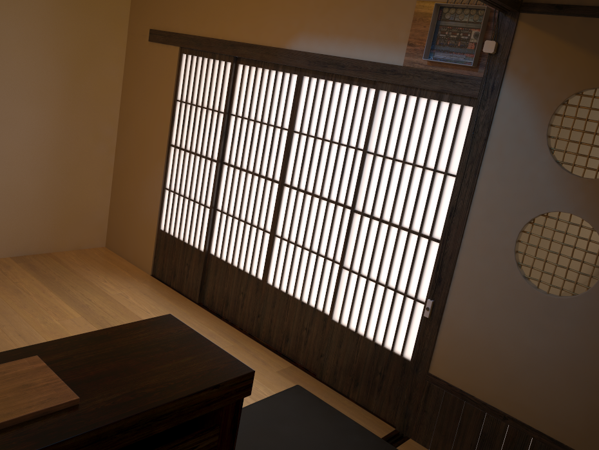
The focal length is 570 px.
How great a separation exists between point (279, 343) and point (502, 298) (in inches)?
69.0

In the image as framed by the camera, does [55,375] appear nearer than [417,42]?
Yes

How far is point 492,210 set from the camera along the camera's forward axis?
9.82 ft

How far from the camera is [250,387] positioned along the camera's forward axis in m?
1.94

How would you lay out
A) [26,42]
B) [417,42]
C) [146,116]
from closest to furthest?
[417,42]
[26,42]
[146,116]

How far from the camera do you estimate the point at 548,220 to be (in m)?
4.43

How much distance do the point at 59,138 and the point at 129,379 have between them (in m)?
3.77

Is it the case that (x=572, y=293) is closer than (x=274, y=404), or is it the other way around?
(x=572, y=293)

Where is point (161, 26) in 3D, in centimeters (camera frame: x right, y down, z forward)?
(-116, -167, 477)

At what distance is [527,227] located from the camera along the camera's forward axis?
163 inches

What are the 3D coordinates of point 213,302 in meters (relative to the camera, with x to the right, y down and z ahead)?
(-0.70, 0.63, 4.65)

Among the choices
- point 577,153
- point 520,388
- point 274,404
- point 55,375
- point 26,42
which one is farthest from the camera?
point 26,42

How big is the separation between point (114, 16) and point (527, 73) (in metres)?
3.66

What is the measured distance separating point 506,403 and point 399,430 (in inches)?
28.8

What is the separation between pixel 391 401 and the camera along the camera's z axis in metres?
3.52

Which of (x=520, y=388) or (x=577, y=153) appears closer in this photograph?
(x=577, y=153)

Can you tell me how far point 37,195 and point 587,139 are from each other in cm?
462

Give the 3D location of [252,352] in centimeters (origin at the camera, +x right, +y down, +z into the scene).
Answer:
(-33, 91, 409)

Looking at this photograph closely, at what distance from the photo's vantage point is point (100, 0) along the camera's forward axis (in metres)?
4.84

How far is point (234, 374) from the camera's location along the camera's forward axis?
1.89 metres

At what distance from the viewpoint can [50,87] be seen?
188 inches

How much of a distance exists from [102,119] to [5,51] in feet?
3.25

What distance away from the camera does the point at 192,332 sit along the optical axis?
2113mm
